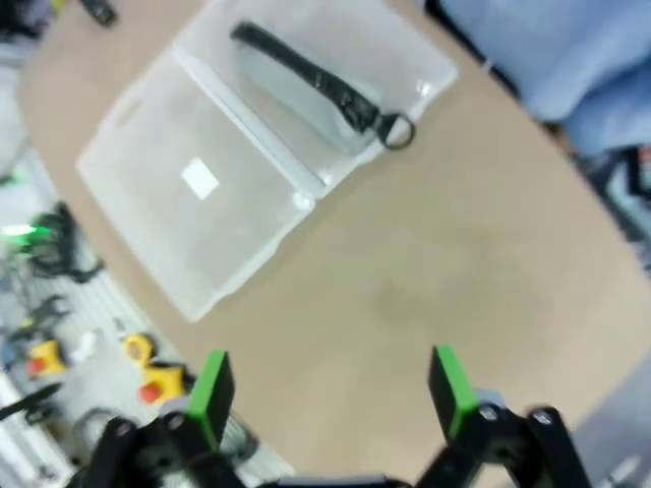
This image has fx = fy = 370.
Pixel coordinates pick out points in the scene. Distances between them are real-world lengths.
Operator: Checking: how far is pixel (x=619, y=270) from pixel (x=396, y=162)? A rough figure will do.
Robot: 36 centimetres
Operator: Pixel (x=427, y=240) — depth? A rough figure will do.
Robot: 45 centimetres
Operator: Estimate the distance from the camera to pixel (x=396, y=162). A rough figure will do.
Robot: 44 centimetres
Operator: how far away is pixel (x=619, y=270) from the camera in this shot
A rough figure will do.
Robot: 40 centimetres
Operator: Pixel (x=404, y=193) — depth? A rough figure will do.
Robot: 44 centimetres
